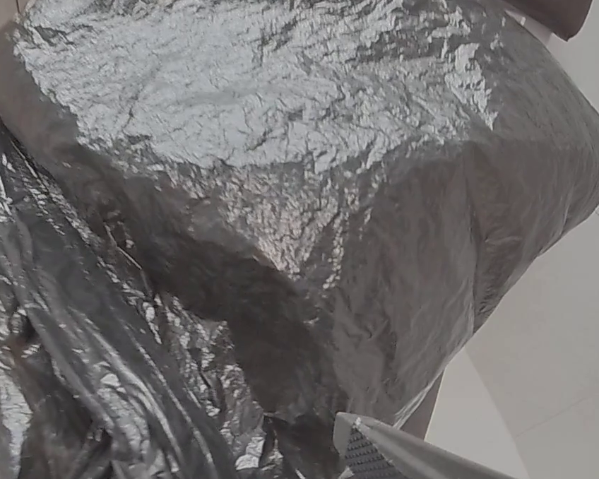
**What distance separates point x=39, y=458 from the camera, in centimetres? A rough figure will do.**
8

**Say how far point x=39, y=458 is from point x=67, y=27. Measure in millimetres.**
190

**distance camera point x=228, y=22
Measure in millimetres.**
136

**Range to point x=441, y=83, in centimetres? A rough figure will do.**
13

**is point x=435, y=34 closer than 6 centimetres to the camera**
No

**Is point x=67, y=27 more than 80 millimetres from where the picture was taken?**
Yes

